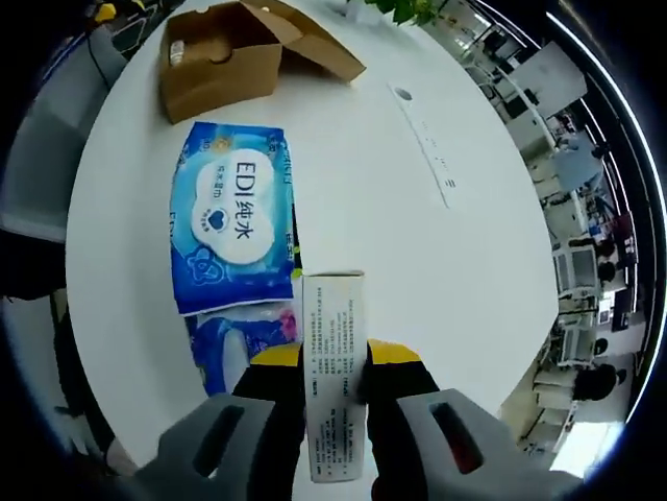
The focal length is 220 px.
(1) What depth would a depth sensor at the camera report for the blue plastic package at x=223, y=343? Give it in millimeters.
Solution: 129 millimetres from the camera.
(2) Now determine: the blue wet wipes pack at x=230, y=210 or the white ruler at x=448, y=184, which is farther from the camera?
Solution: The white ruler is the more distant one.
